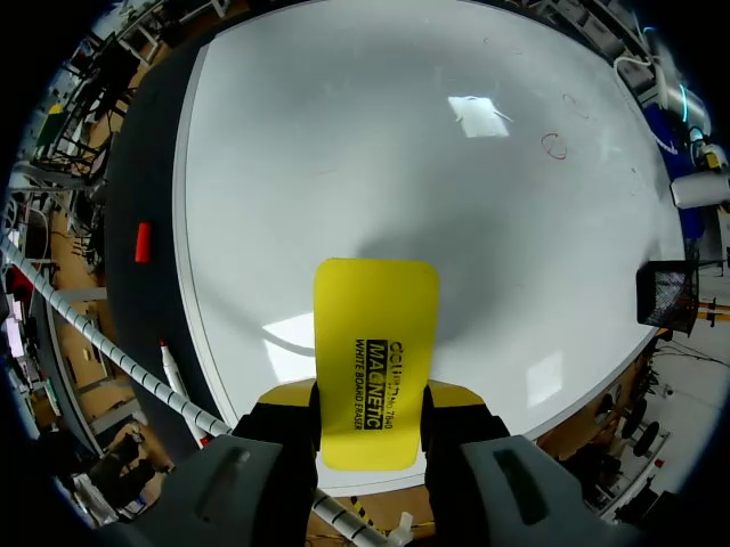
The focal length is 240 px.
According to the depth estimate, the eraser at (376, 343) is 3 inches from the camera.
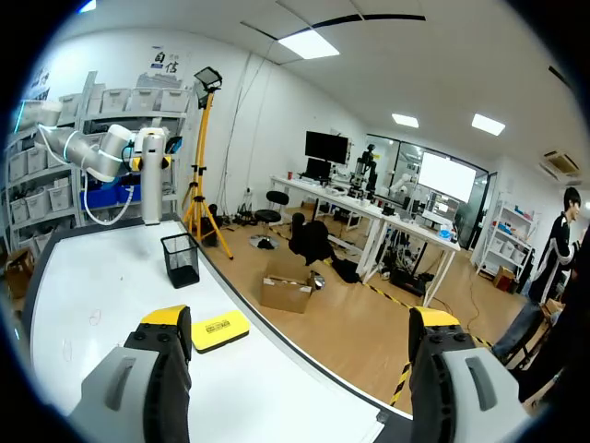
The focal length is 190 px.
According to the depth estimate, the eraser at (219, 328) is 11 inches from the camera.
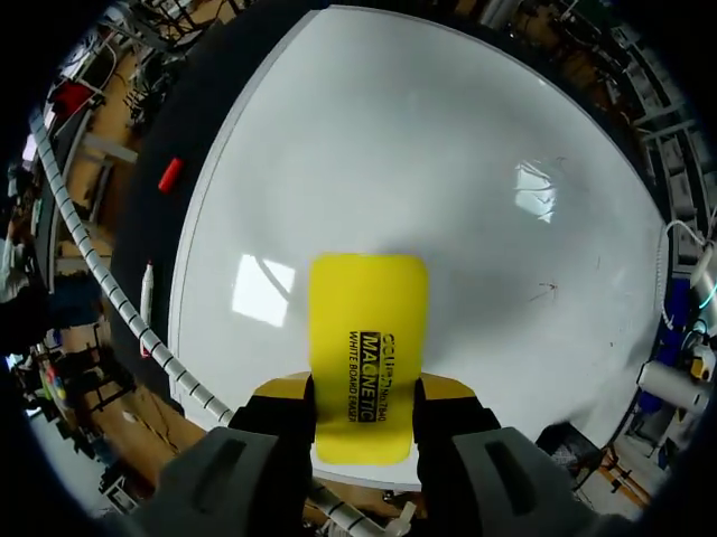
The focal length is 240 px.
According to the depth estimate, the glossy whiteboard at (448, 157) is 7 inches from the camera.
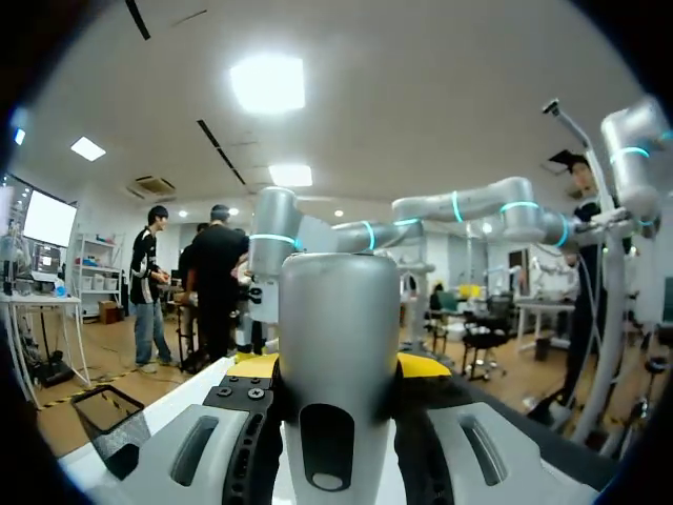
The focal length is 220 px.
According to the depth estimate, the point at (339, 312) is 3 inches from the camera.
